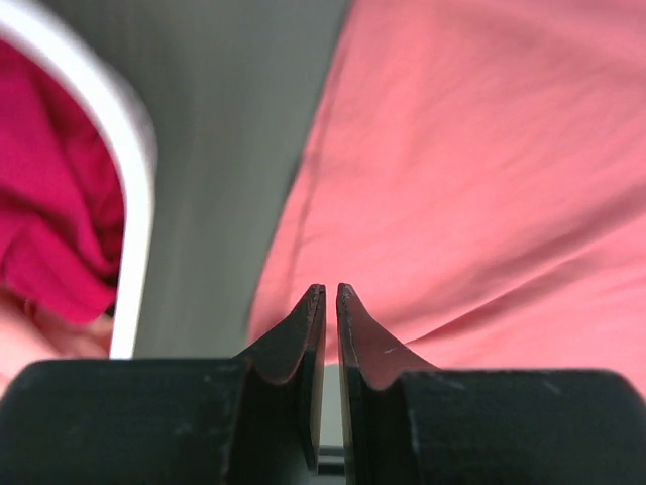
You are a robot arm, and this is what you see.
What distance is the spot at (x=157, y=33) from the camera at? Round it. Answer: From where the picture was taken, the spot at (x=157, y=33) is about 20 cm away.
Which is closest to the camera between the spot at (x=551, y=87) and the spot at (x=155, y=265)? Answer: Checking the spot at (x=551, y=87) against the spot at (x=155, y=265), the one with less depth is the spot at (x=551, y=87).
Depth estimate for the spot at (x=212, y=284), please. Round it. Answer: Measured from the camera, the spot at (x=212, y=284) is 27 cm away.
Give me the range from the camera to the spot at (x=556, y=54). Round it. Answer: Measured from the camera, the spot at (x=556, y=54) is 21 cm away.
